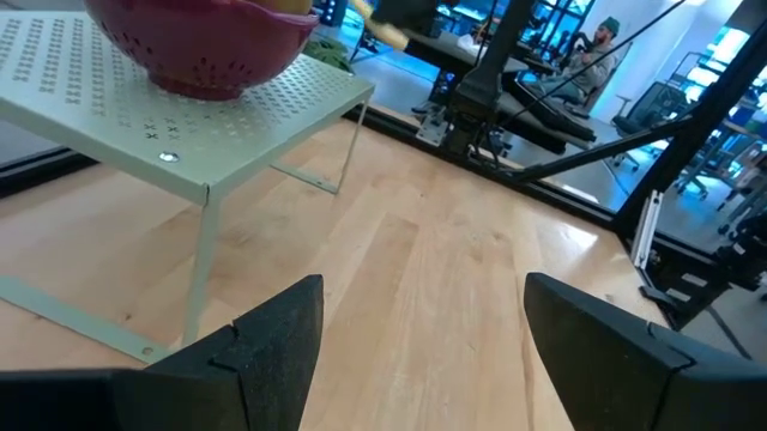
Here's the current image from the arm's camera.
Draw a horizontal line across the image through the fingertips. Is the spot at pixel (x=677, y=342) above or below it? below
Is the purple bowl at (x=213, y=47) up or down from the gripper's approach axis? up
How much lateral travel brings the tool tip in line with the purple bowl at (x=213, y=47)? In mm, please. left by 108mm
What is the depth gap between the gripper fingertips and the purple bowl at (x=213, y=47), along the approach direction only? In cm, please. about 14.0cm
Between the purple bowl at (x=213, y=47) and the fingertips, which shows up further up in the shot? the purple bowl at (x=213, y=47)
